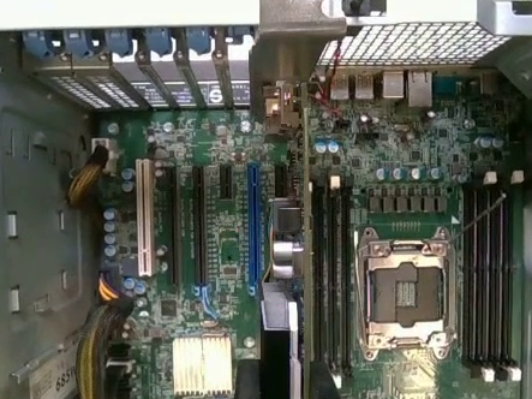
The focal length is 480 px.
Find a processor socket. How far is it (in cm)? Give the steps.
Pixel: (407, 278)
Edge pixels: (405, 241), (407, 348)
Size in pixels = sqrt((407 - 405)**2 + (348 - 241)**2) = 107 px
Physical size ~ 8.2 cm
Distance from the camera = focal length * physical size / size in pixels = 480 * 8.2 / 107 = 36.8 cm
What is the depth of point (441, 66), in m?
0.318
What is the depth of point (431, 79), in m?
0.342
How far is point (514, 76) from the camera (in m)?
0.299
